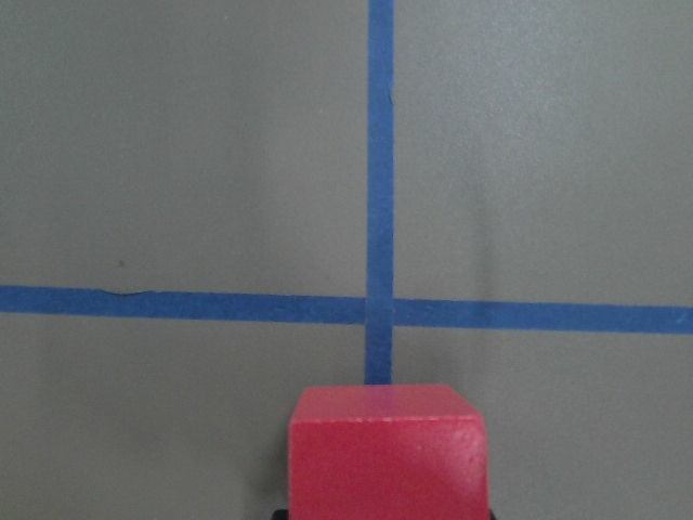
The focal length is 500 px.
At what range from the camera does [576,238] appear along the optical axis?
186 millimetres

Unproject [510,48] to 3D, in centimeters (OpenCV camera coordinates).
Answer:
(6.4, -8.4, 19.6)

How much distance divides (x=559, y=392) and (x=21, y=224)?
0.690 feet

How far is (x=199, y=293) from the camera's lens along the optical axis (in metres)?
0.187

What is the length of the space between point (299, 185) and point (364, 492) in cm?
11.1

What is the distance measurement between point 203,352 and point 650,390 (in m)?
0.162

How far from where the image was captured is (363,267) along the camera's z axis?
0.613 feet

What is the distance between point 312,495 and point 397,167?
118 millimetres

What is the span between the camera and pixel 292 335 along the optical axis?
18.4 cm

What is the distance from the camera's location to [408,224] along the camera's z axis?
188 millimetres

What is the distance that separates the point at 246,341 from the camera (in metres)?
0.184

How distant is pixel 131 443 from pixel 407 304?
11.2 cm

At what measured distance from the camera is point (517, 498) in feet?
0.576

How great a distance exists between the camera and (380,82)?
195 millimetres

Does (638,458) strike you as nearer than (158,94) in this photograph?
Yes

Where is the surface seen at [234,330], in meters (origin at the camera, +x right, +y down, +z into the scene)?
(-0.041, 0.025, 0.185)

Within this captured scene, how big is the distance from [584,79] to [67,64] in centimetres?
20.3

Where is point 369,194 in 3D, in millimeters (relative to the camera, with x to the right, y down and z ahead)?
(9, -26, 190)

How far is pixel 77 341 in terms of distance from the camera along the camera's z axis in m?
0.186

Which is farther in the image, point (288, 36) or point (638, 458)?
point (288, 36)
